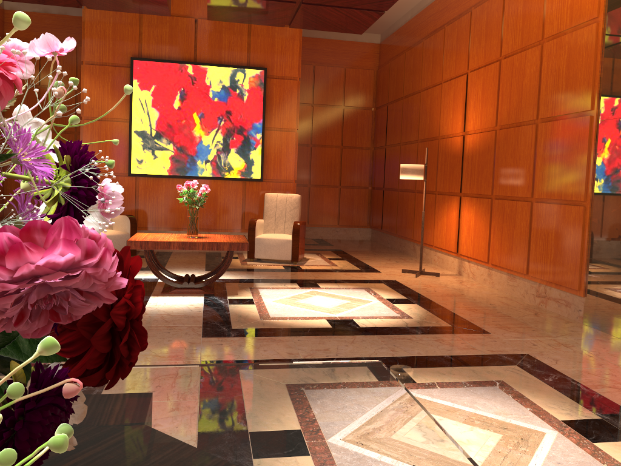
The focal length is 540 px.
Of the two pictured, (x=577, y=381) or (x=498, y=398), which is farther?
(x=577, y=381)

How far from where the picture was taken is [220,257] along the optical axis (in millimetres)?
7842

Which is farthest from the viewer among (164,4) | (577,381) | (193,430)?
(164,4)

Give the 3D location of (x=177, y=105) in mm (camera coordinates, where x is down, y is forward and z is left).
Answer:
(-1575, 8017, 1977)

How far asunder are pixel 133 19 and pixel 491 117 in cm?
527

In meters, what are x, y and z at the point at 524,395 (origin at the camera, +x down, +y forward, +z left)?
(1.05, 3.07, -1.22)

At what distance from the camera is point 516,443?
249cm

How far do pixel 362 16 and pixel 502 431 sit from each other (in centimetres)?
551

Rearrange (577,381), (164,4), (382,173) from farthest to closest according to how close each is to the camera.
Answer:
(382,173) > (164,4) > (577,381)

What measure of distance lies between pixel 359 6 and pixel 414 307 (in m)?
3.65

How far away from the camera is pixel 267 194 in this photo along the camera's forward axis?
7986 millimetres

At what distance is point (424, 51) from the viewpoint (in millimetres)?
8463

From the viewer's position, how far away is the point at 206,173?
8.16 m

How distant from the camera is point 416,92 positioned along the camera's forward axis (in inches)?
345

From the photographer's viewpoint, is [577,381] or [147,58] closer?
[577,381]

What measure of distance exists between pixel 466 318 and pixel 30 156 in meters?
4.76

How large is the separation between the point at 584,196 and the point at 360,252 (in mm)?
4623

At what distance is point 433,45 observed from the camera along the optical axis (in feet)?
26.7

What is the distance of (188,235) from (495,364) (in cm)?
327

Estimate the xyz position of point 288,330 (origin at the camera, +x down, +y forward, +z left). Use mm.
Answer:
(930, 4184, 168)

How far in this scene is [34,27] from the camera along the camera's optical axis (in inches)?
381

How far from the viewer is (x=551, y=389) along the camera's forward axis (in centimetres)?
318

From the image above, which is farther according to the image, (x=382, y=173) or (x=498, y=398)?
(x=382, y=173)
